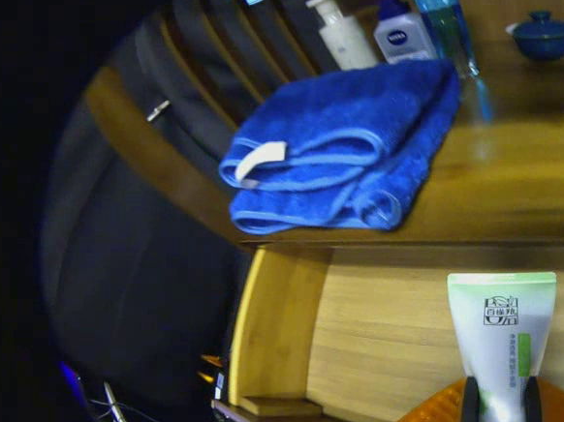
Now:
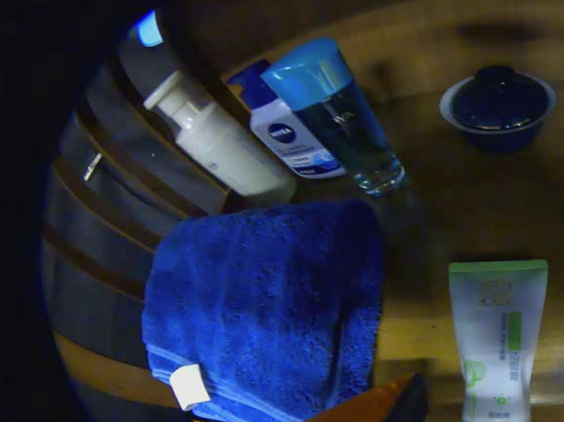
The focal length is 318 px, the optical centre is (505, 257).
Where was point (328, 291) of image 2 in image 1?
[427, 86]
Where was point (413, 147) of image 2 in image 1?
[490, 69]
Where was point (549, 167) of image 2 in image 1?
out of view
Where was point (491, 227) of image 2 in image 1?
[537, 92]
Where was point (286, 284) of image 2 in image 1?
[399, 81]
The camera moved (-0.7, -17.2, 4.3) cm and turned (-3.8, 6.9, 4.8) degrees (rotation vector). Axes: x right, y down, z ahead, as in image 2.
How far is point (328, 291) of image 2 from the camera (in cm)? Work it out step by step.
Match in image 1: (427, 86)
Lens distortion: too large to triangulate
Depth by eye ≈ 13.6 cm
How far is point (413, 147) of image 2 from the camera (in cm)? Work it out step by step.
Match in image 1: (490, 69)
Lens distortion: too large to triangulate
Depth by eye ≈ 23.7 cm
